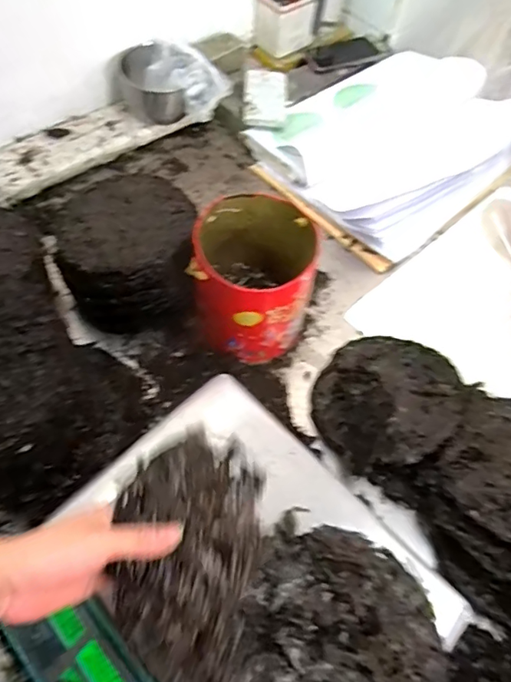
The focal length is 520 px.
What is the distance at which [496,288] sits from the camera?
3.110ft

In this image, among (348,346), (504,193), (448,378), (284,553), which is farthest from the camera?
(504,193)

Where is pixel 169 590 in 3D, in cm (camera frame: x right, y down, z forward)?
(-6.2, 17.9, 38.7)

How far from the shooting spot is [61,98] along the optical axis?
926mm

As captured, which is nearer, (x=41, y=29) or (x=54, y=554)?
(x=54, y=554)

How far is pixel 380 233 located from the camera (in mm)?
870

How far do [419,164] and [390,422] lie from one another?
573 millimetres

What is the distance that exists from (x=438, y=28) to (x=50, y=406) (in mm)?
1334

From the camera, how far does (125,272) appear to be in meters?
0.69

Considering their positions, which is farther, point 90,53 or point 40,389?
point 90,53

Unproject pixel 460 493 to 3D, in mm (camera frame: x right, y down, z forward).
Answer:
(240, 177, 617)

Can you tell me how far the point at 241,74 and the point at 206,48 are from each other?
94 mm

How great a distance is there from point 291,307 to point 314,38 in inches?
31.01

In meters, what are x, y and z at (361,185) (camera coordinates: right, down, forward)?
(0.202, -0.296, 0.980)

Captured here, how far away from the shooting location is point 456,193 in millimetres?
960

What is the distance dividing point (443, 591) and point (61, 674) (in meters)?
0.35

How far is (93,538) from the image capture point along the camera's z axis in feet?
1.21

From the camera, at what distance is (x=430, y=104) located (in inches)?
41.85

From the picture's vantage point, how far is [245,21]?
3.694ft

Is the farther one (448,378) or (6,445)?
(448,378)

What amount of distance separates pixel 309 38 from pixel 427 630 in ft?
3.74

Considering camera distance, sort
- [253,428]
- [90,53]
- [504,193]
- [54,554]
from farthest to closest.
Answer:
[504,193], [90,53], [253,428], [54,554]

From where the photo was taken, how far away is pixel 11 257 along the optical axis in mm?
716
